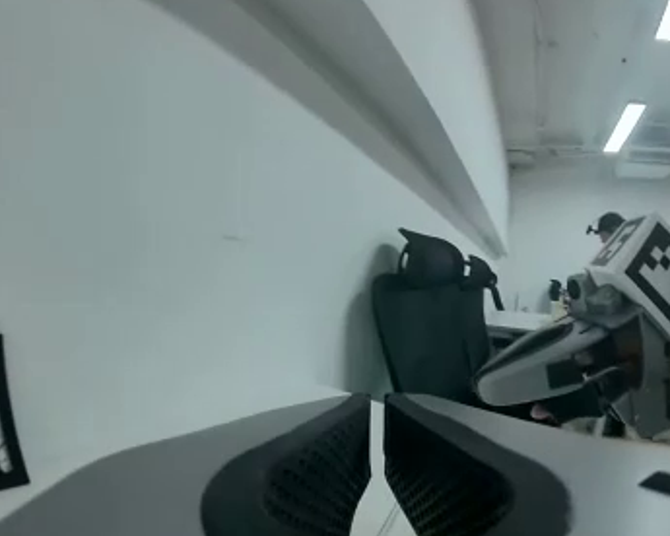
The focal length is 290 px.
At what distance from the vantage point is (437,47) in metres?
0.781

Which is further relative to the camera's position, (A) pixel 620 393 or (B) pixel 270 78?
(B) pixel 270 78

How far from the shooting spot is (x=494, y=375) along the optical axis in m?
0.201

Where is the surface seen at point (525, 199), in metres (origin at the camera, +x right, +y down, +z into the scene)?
(2.966, -1.064, 3.915)

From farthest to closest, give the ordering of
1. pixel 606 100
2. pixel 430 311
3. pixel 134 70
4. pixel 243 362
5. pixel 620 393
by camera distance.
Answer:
pixel 606 100 → pixel 430 311 → pixel 243 362 → pixel 134 70 → pixel 620 393

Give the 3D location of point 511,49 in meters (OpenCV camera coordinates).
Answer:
(1.554, -1.987, 1.936)

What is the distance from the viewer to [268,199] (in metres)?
0.519

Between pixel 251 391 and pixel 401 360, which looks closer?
pixel 251 391

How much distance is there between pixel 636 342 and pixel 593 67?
3395mm

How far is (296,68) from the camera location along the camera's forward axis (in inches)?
21.09

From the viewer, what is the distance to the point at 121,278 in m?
0.325

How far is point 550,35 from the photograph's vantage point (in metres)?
1.639

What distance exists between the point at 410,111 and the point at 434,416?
2.895 ft

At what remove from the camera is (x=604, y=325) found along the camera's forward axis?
0.521ft

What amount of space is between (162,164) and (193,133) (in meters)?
0.069

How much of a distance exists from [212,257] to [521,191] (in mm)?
4859

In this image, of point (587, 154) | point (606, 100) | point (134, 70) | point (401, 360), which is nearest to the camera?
point (134, 70)

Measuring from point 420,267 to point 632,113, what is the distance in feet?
11.349

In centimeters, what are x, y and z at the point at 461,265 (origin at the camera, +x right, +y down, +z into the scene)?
(45.2, -0.7, 98.8)

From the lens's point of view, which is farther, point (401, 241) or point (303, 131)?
point (401, 241)

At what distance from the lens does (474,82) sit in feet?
4.487

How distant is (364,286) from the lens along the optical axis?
0.803 metres

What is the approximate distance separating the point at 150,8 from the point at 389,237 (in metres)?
0.822
